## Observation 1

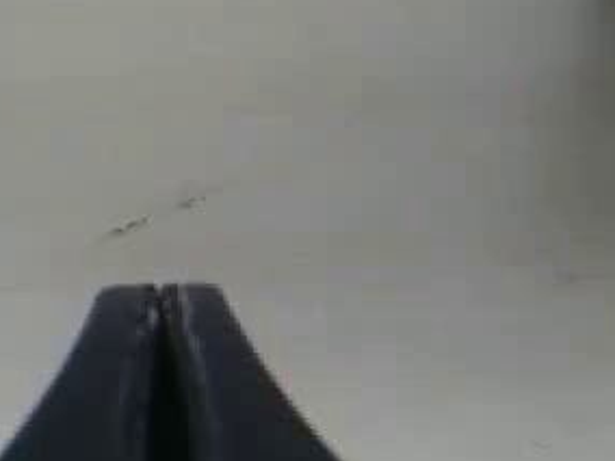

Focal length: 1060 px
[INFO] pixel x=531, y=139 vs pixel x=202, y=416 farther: pixel x=531, y=139
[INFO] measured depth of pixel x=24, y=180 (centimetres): 39
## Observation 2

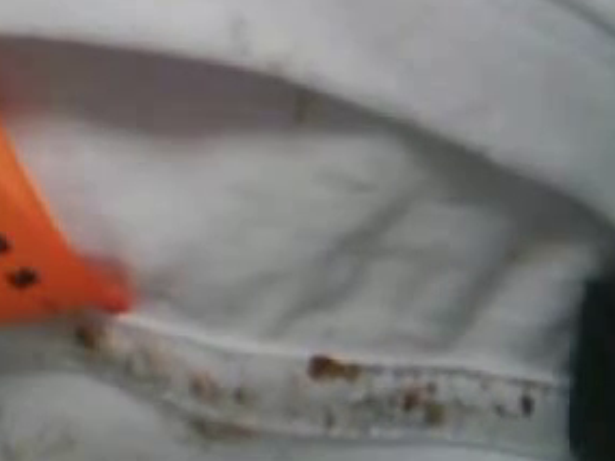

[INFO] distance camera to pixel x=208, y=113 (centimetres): 11
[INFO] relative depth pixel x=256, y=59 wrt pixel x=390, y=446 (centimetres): -3
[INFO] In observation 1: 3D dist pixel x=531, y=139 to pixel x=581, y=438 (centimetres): 14
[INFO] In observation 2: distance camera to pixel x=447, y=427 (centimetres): 13
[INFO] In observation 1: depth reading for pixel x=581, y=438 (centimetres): 33
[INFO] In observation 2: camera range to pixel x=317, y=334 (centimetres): 12
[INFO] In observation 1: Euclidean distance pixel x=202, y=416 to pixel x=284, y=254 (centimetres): 28
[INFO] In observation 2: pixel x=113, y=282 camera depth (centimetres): 12
